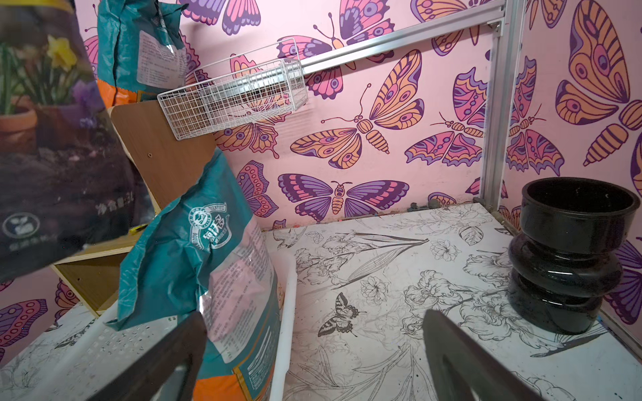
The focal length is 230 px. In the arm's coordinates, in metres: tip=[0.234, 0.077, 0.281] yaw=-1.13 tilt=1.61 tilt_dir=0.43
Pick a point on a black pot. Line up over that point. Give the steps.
Black pot: pixel (576, 219)
Going straight down, the gripper lands: below the picture
Gap right in the picture ≈ 0.267 m
Gap up in the picture ≈ 0.149 m
Picture right, in the arm's axes = (cos(yaw), sin(yaw)) = (cos(-1.13), sin(-1.13)) = (0.427, -0.904)
Picture up, in the arm's axes = (-sin(yaw), cos(yaw)) = (0.904, 0.427)
Move = gap right × picture right + gap up × picture up = 0.267 × (0.427, -0.904) + 0.149 × (0.904, 0.427) = (0.249, -0.178) m
Goal = tip + move = (0.234, 0.077) + (0.249, -0.178) = (0.483, -0.101) m
Distance to move = √(0.249² + (-0.178)²) = 0.306 m
Lined up before moving (within 0.02 m)? 0.306 ≥ 0.02, so no
